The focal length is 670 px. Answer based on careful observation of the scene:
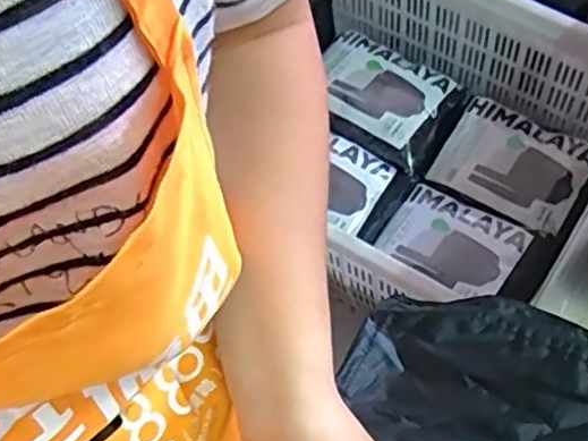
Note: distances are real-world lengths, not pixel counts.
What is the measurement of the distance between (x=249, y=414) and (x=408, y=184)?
38.48 inches

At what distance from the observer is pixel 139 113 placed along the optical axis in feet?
0.720

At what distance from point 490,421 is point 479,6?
0.985m

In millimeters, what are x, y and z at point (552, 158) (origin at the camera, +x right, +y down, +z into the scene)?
(473, -114, 1197)

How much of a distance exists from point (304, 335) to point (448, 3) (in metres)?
1.091

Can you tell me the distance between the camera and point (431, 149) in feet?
4.253

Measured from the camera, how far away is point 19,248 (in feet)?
0.735

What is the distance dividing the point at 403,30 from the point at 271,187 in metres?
1.113

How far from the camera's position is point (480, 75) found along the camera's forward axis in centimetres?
131.0

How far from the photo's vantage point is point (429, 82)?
1314 millimetres

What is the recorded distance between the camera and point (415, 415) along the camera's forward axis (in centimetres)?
43.4

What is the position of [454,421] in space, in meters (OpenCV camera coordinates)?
(0.108, 0.134, 0.428)

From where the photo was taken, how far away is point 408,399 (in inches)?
17.50

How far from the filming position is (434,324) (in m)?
0.469

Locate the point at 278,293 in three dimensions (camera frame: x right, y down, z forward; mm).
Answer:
(-6, 36, 334)

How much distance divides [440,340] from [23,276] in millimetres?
305

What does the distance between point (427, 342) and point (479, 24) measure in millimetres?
937

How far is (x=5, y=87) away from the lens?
0.189m
